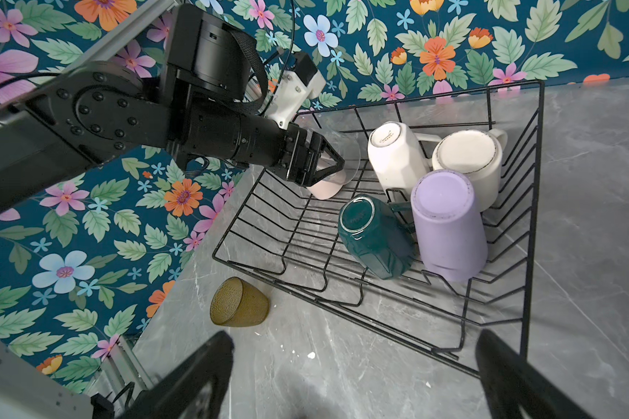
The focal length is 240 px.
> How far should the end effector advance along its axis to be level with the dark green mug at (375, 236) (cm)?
Approx. 18.1 centimeters.
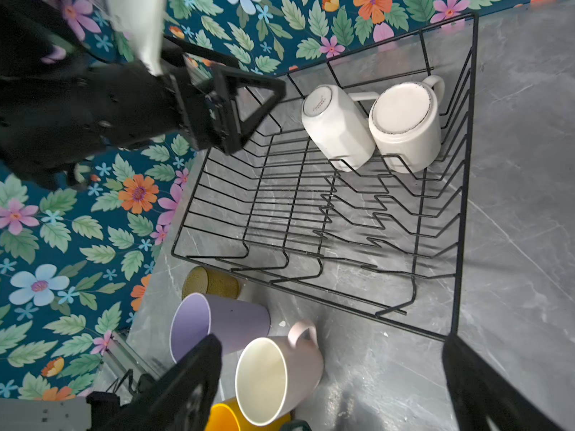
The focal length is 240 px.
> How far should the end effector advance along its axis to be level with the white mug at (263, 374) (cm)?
Approx. 13.6 centimeters.
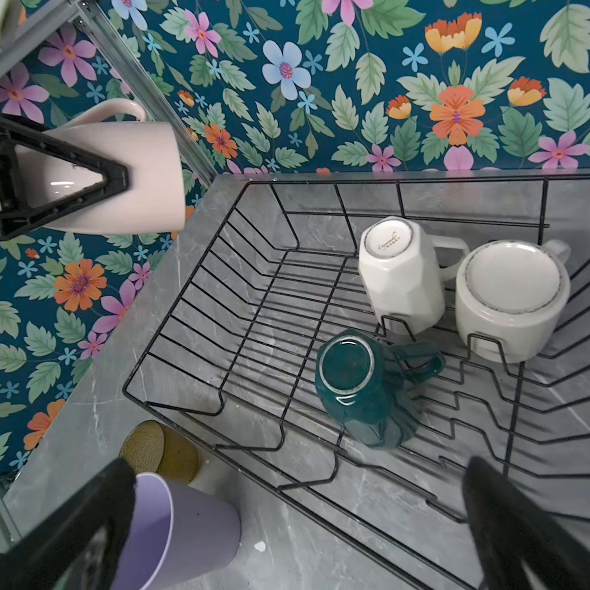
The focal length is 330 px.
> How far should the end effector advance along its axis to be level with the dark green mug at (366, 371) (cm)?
Approx. 14.3 centimeters.
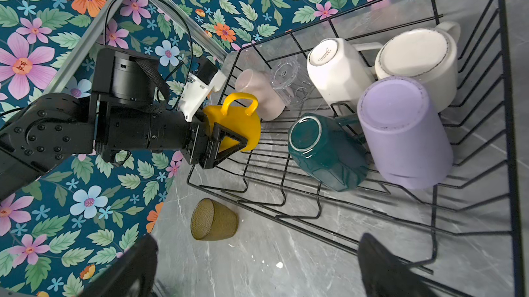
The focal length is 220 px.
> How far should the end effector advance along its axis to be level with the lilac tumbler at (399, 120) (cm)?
Approx. 11.7 centimeters.
